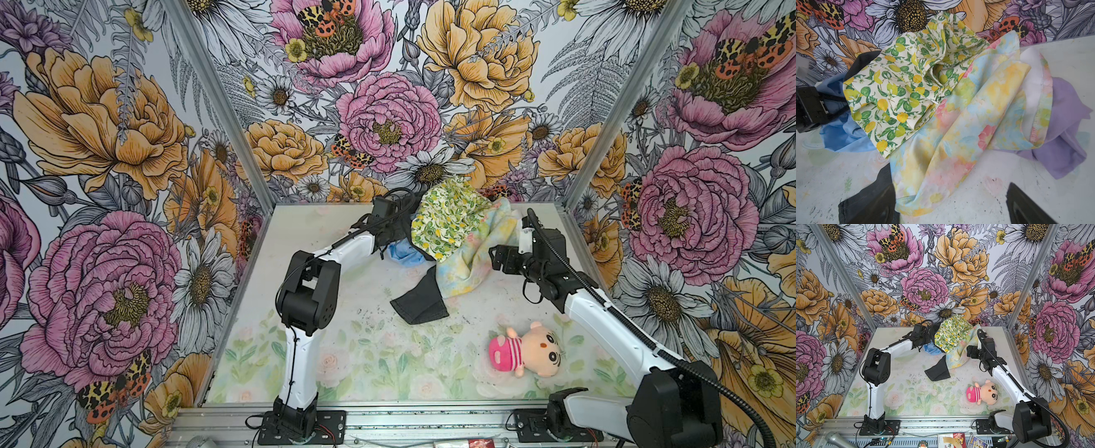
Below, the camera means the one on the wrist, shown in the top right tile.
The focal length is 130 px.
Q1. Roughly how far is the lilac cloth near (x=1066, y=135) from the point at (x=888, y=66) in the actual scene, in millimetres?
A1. 348 millimetres.

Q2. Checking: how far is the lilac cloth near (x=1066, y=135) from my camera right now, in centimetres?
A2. 17 centimetres.

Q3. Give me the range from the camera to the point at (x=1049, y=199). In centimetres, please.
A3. 20 centimetres.

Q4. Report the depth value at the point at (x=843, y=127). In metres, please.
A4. 0.32 metres.

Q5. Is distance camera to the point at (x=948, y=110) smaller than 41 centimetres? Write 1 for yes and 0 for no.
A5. 1

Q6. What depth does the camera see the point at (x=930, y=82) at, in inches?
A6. 10 inches.

